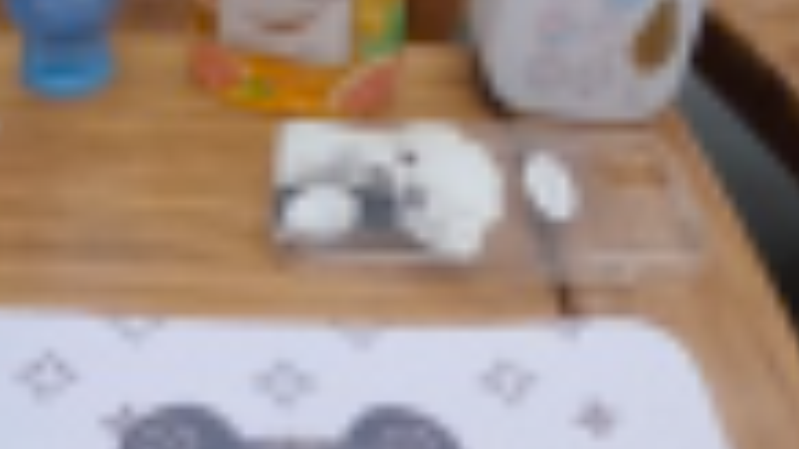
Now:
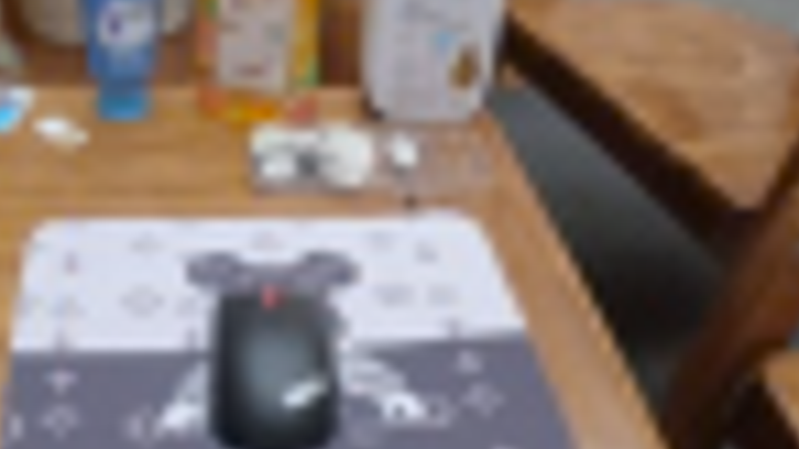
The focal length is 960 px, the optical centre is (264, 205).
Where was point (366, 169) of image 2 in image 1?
[488, 222]
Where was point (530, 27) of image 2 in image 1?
out of view
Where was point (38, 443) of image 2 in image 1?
out of view
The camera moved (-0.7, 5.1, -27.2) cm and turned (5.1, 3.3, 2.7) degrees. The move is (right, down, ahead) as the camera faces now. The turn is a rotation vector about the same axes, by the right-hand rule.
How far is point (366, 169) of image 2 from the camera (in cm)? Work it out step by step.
Match in image 1: (488, 222)
Lens distortion: small
Corrected for the turn = (488, 222) rotated by (-5.1, -3.3, -2.7) degrees = (434, 298)
Parallax in y = 298 − 169 = 129 px
Pixels from centre = 298 − 205 = 93 px
Depth = (focal length × move down − pixels from centre × move ahead) ÷ parallax = (960 × 5.1 − 93 × (-27.2)) ÷ 129 = (4896 − (-2529.6)) ÷ 129 = 7425.6 ÷ 129 = 57.6 cm
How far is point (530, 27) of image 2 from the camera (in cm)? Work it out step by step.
Match in image 1: out of view, so can't triangulate
Estimated depth ≈ 123.9 cm
